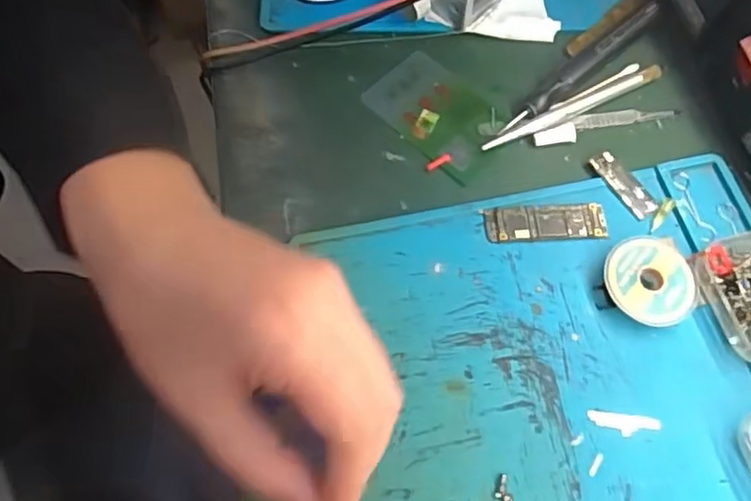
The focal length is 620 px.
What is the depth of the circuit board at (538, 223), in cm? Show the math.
Edges: (484, 225), (605, 219)
Actual span ≈ 6.5 cm
Apparent span = sqrt((605 - 484)^2 + (225 - 219)^2) = 121 px
Depth = focal length * actual span / apparent span = 620 * 6.5 / 121 = 33.3 cm
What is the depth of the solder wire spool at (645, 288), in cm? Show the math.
Edges: (603, 281), (696, 281)
Actual span ≈ 4.7 cm
Apparent span = 696 - 603 = 93 px
Depth = focal length * actual span / apparent span = 620 * 4.7 / 93 = 31.3 cm
